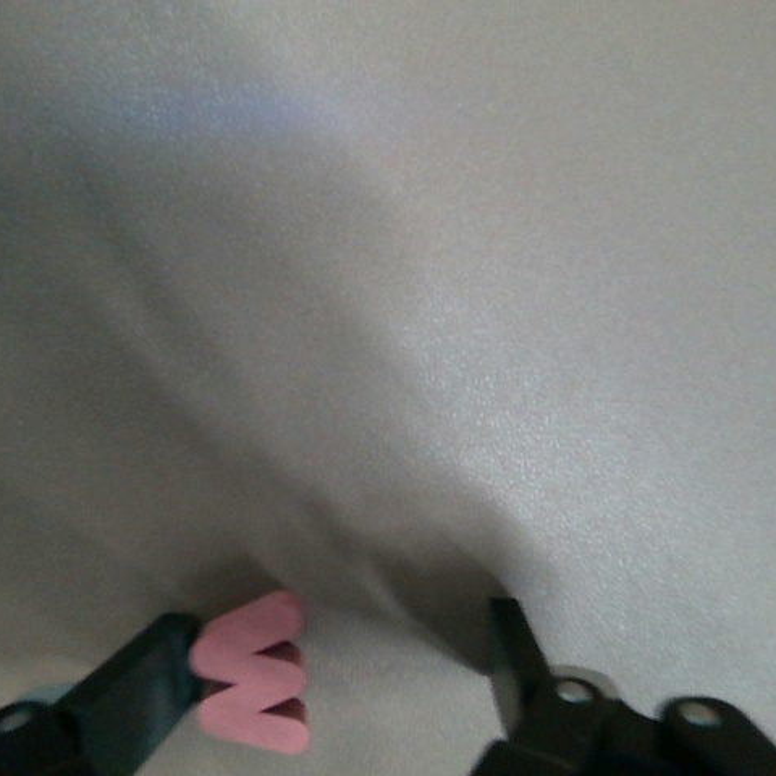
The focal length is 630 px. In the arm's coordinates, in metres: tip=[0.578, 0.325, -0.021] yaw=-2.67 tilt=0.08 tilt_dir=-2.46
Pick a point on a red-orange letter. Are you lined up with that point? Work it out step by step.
Red-orange letter: at (254, 674)
Going straight down, the gripper lands at: (340, 618)
Gap right in the image ≈ -0.020 m
Gap up in the image ≈ -0.002 m
Image right, in the arm's axes = (cos(yaw), sin(yaw)) = (cos(-2.67), sin(-2.67)) = (-0.891, -0.454)
Image up, in the arm's axes = (-sin(yaw), cos(yaw)) = (0.454, -0.891)
Move = gap right × image right + gap up × image up = -0.020 × (-0.891, -0.454) + (-0.002) × (0.454, -0.891) = (0.017, 0.011) m
Goal = tip + move = (0.578, 0.325) + (0.017, 0.011) = (0.595, 0.336) m
Distance to move = √(0.017² + 0.011²) = 0.02025 m
Lined up (within 0.02 m)? 0.02025 ≥ 0.02, so no
